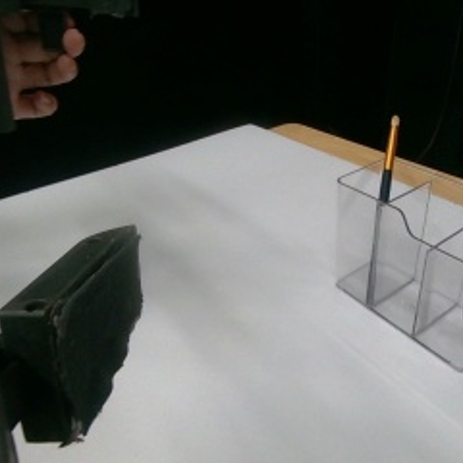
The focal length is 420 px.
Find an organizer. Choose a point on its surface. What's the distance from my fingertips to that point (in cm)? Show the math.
Where the fingertips would meet: pixel (294, 255), depth ~ 11.2 cm
Organizer: pixel (406, 236), depth ~ 27.5 cm
Forward = object depth - fingertip depth = 27.5 - 11.2 = 16.3 cm
Right of the fingertips ~ 8.6 cm
Down from the fingertips ~ -0.3 cm
Straight-line distance = sqrt(forward**2 + right**2 + down**2) = sqrt(16.3**2 + 8.6**2 + (-0.3)**2) = 18.4 cm
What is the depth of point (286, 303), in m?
0.353
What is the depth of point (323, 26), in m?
1.580
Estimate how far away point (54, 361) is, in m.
0.063
